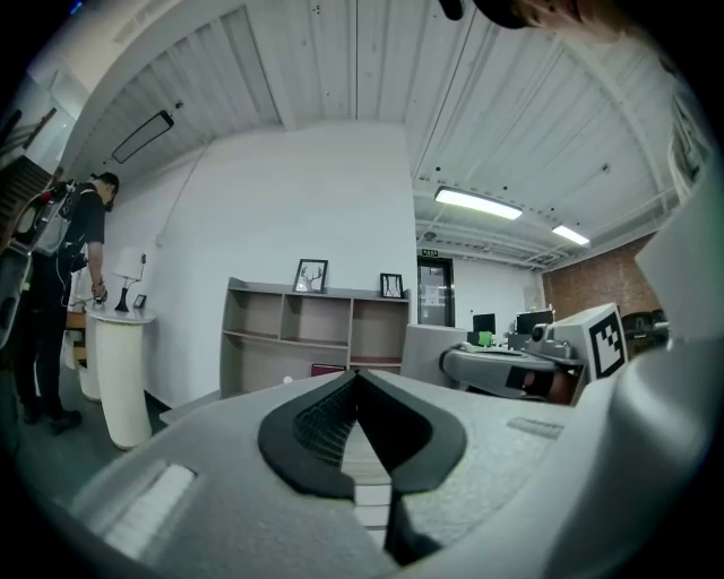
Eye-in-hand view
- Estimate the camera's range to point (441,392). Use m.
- 0.07 meters.
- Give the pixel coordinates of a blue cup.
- No blue cup in this image.
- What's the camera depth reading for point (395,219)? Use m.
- 0.96 meters.
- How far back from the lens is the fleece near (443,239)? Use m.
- Fleece not visible.
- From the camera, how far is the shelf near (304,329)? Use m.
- 0.82 meters.
